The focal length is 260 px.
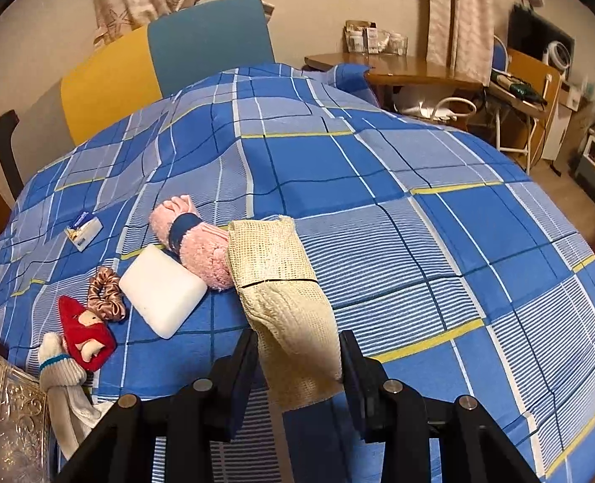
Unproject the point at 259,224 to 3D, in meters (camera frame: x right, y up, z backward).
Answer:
(-0.022, 0.010, -0.149)

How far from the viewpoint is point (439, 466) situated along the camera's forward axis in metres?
0.094

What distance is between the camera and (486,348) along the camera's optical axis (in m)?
0.143

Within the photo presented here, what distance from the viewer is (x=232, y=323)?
0.188 metres

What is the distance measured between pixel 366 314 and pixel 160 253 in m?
0.188

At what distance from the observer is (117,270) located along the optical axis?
241mm

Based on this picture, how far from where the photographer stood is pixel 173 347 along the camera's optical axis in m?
0.177

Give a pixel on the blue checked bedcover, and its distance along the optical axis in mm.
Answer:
[403,235], 224 mm

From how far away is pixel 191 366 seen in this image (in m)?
0.165

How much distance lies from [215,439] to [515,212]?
355 mm

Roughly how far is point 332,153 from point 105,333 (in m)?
0.327

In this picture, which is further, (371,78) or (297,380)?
(371,78)

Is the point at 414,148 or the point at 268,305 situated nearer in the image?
the point at 268,305

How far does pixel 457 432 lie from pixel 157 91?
93.4 centimetres

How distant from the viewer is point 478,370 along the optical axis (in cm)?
13.4

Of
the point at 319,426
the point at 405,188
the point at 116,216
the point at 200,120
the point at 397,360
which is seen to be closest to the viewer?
the point at 319,426

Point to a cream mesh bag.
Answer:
[286, 294]

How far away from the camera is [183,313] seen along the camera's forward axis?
0.183 metres

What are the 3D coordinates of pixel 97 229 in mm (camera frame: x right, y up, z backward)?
(-288, 25, -291)
